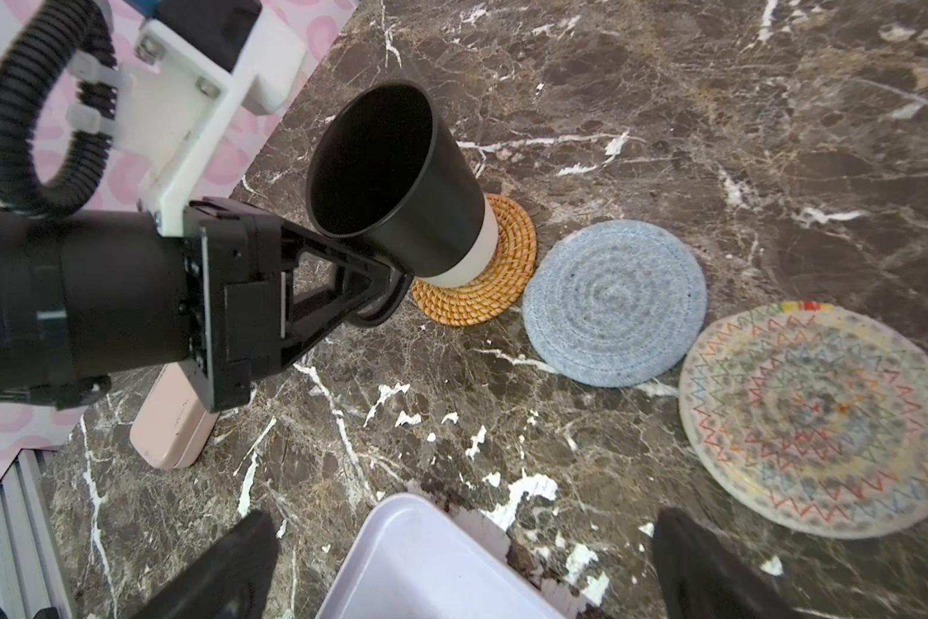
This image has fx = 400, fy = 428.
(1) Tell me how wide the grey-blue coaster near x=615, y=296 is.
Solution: 10.3 cm
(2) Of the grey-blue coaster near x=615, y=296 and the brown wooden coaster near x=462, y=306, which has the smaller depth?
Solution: the grey-blue coaster
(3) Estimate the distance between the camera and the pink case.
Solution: 34.2 cm
